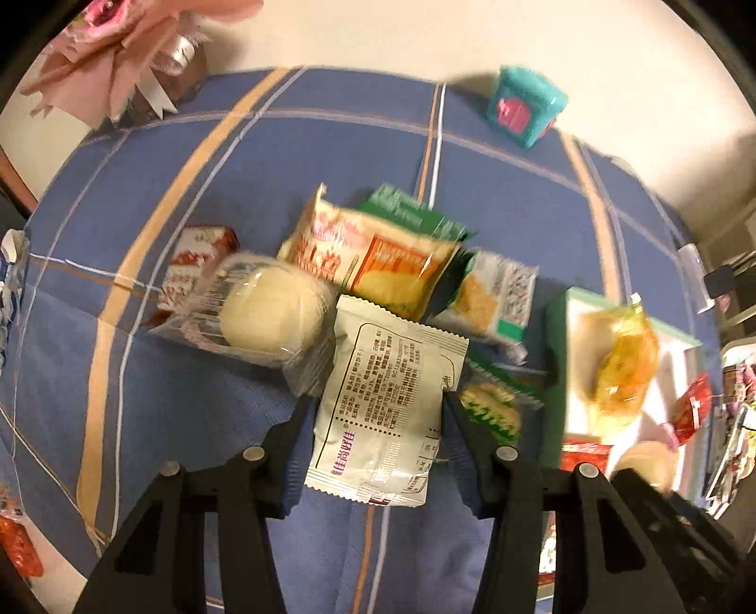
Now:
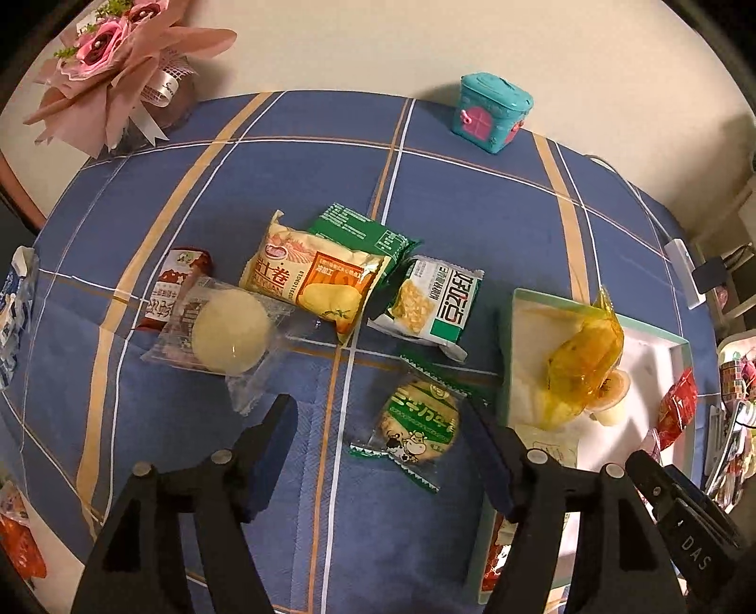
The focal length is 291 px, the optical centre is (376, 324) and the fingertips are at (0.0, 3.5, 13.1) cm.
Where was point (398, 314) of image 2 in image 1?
[464, 310]
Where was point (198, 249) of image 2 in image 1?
[222, 226]
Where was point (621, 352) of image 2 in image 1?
[655, 358]
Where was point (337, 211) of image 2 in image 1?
[388, 193]
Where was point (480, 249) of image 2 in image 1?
[526, 244]
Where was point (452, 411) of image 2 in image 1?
[515, 413]
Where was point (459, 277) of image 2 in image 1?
[516, 273]
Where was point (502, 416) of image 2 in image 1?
[557, 418]
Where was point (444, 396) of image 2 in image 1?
[508, 399]
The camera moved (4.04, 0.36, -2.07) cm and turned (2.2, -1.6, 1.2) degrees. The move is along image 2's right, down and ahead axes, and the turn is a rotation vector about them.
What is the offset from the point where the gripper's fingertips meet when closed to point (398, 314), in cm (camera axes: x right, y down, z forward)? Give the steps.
In image 1: (464, 310)
Lens distortion: small
With the camera's turn undone = (464, 310) rotated by (-2.2, 1.6, -1.2) degrees = (473, 319)
Shift in x = 473 - 398 = 75 px
Pixels from centre = 473 - 376 = 97 px
Depth = (focal length * move right - pixels from centre * move ahead) / shift = (291 * 4.04 - 97 * (-2.07)) / 75 = (1175.64 - (-200.79)) / 75 = 1376.43 / 75 = 18.4 cm
Right of the camera = (x - centre x) * depth / focal length = (398 - 376) * 18.4 / 291 = 1.4 cm
Down from the camera = (y - centre y) * depth / focal length = (314 - 324) * 18.4 / 291 = -0.6 cm
From the fingertips = (right, down, depth) - fingertips = (1.4, -0.6, 18.4) - (0.0, 3.5, 13.1) = (1.4, -4.1, 5.3) cm
Between the fingers? no
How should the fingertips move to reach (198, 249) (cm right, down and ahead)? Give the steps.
In image 1: (222, 226)
Lens distortion: too large to triangulate
Estimated depth ≈ 19.3 cm
Right of the camera ≈ -14.1 cm
Down from the camera ≈ -5.9 cm
From the fingertips = (right, down, depth) - fingertips = (-14.1, -5.9, 19.3) - (0.0, 3.5, 13.1) = (-14.1, -9.4, 6.2) cm
Between the fingers? no
